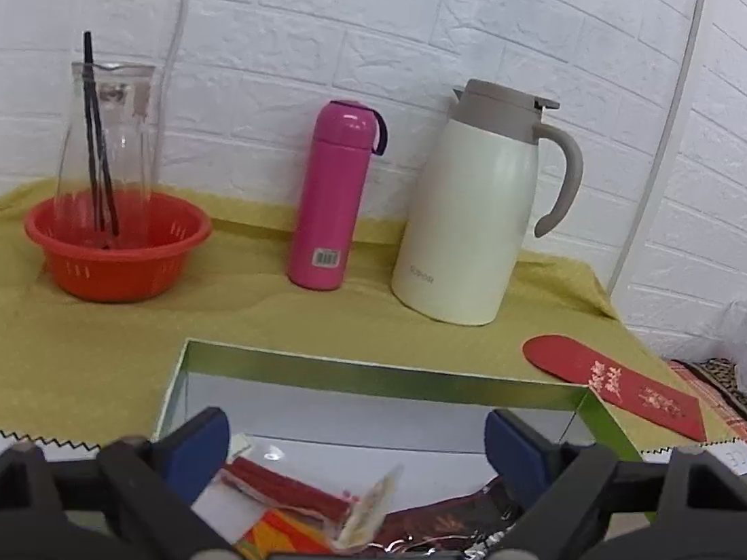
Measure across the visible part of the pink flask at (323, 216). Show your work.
Real size: about 20.0 cm
Endpoints: (301, 286), (360, 104)
Size in the image = sqrt((360 - 301)^2 + (286 - 104)^2) = 191 px
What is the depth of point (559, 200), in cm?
47.6
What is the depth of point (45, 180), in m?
0.495
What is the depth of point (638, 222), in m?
0.687
